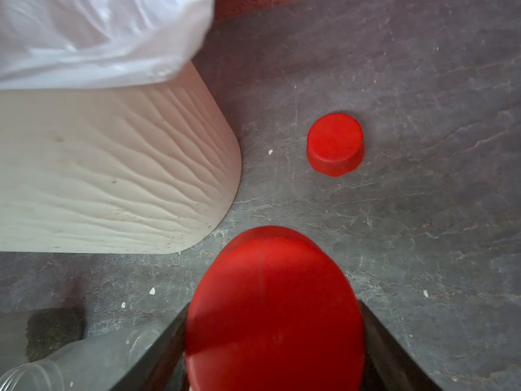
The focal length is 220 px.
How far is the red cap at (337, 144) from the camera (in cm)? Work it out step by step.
Real size ≈ 6.3 cm
Opposite edges: (307, 148), (363, 141)
Size in the image = √((363 − 307)² + (148 − 141)²) = 56 px
Depth = focal length × real size / size in the image = 220 × 6.3 / 56 = 24.8 cm
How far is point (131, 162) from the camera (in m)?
0.150
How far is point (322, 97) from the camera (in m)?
0.316
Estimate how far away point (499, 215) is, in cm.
21.8
